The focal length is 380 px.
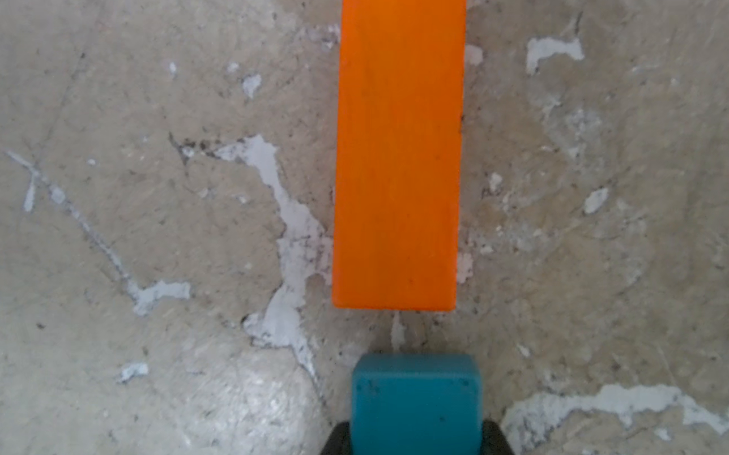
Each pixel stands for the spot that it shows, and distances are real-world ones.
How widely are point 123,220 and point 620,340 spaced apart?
136 mm

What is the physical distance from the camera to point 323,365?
0.341 feet

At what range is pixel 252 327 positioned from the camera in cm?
10.6

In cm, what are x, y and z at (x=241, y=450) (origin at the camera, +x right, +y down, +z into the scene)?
(-3.2, 5.5, 10.6)

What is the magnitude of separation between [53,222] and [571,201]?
0.450 feet

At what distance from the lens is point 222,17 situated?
0.350ft

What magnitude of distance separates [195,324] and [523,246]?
0.293 feet

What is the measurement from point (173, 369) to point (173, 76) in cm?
7.2

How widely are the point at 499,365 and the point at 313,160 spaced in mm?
71

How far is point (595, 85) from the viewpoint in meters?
0.096

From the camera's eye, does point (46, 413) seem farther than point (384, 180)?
Yes

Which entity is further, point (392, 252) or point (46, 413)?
point (46, 413)

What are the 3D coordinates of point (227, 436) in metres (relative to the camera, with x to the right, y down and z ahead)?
(-0.035, 0.052, 0.107)

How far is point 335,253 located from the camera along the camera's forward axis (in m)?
0.089

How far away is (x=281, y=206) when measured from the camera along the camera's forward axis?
105 millimetres

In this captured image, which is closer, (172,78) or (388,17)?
(388,17)

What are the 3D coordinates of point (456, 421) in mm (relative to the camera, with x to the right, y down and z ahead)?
(21, 40, 82)

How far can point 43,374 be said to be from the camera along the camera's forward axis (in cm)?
11.2

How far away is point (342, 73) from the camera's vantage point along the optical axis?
88 millimetres

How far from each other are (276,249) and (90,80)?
0.064 meters

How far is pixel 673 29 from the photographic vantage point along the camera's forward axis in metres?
0.093
